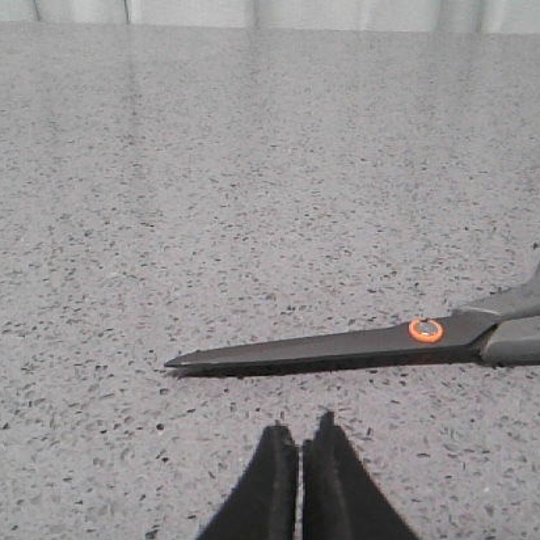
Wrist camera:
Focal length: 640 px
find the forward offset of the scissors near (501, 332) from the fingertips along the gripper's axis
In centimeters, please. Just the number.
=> 9.2
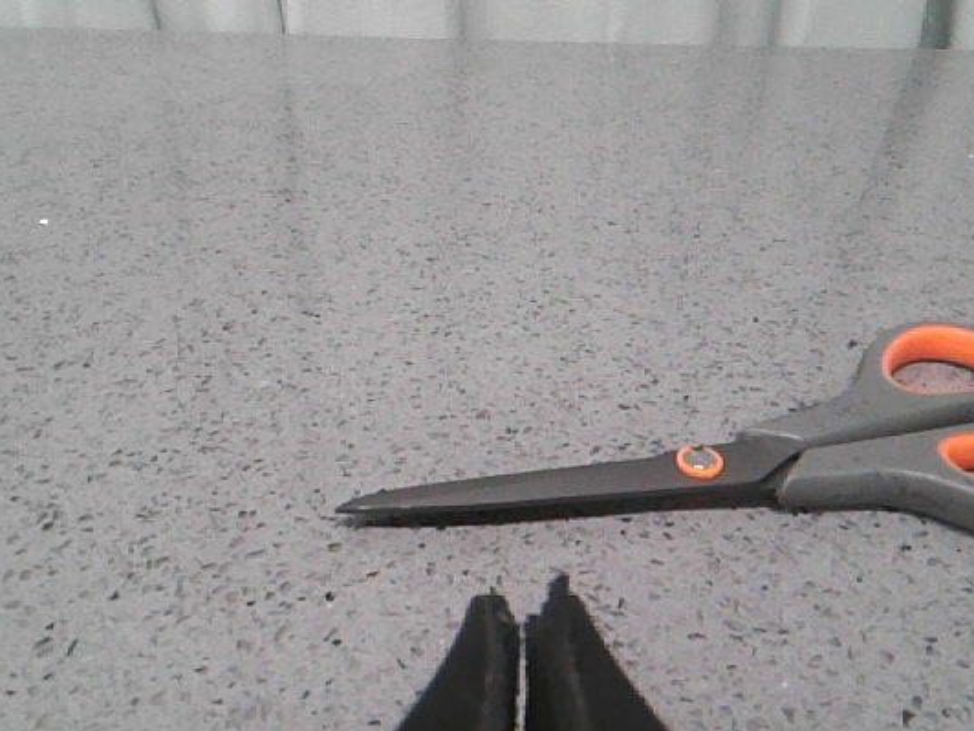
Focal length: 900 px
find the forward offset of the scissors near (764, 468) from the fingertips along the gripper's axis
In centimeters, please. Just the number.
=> 9.1
